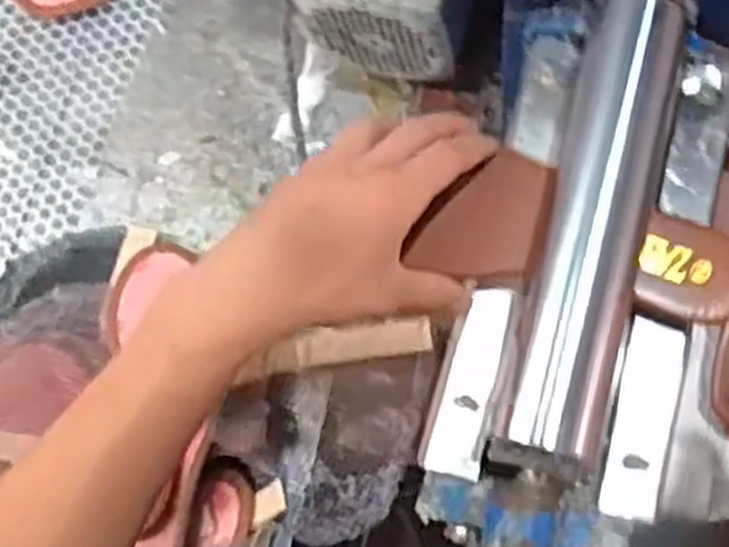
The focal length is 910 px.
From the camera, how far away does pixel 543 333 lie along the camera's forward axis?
440mm

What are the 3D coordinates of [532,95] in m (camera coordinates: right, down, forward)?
(0.105, -0.111, 0.553)

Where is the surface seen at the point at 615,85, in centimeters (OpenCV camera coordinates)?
(13.3, -10.0, 46.5)

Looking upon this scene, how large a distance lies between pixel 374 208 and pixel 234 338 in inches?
3.53

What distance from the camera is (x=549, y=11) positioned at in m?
0.547

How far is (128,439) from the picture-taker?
0.419m

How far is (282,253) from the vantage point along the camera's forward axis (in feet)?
1.457

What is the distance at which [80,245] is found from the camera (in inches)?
33.28

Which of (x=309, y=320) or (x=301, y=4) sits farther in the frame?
(x=301, y=4)

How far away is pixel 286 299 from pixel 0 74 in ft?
2.007

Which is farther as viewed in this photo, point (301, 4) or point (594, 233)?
point (301, 4)

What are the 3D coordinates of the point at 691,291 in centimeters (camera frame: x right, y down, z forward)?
(17.9, 1.0, 47.7)

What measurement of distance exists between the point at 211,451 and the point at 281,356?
0.096 metres

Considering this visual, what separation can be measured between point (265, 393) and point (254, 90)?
281 mm

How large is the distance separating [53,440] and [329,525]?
0.389 meters

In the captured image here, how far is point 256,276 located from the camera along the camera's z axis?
44.1 centimetres

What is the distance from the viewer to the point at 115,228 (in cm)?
82.5

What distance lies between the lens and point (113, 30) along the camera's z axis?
3.052ft

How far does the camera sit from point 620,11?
47.5cm

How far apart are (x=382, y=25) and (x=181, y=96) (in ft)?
0.723
